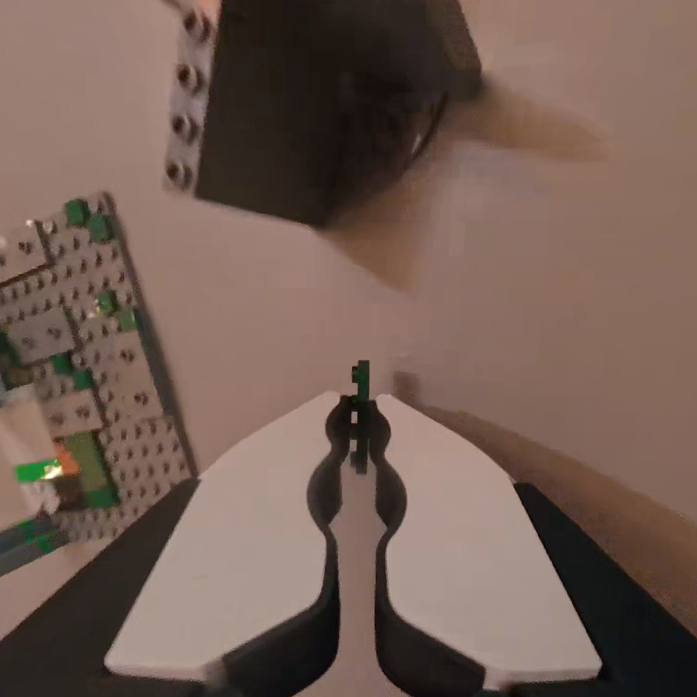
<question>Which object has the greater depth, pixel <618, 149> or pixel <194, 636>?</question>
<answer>pixel <618, 149></answer>
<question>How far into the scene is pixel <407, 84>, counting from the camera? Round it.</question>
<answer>14 centimeters</answer>
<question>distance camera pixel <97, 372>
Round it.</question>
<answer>20 centimeters</answer>
